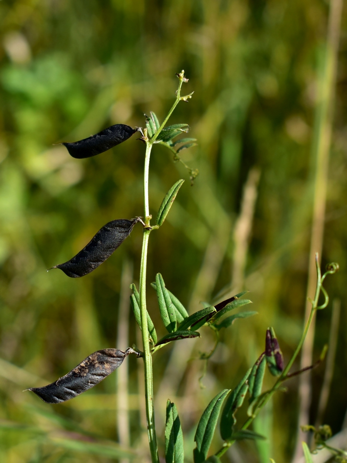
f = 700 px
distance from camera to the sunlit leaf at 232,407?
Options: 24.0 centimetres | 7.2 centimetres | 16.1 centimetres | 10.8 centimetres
24.0 centimetres
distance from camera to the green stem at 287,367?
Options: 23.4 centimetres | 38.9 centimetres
23.4 centimetres
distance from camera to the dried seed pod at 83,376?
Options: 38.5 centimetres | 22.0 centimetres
22.0 centimetres
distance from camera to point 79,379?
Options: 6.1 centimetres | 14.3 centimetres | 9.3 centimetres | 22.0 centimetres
22.0 centimetres
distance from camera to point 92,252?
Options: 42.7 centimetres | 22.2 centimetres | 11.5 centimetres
22.2 centimetres
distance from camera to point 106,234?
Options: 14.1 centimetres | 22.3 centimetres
22.3 centimetres
